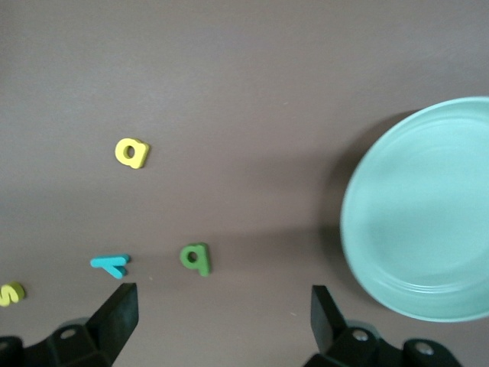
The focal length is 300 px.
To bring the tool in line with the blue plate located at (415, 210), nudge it right.
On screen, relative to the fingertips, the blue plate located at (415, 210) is higher.
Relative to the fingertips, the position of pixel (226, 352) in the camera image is lower.
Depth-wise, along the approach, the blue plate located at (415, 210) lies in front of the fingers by 107 millimetres.
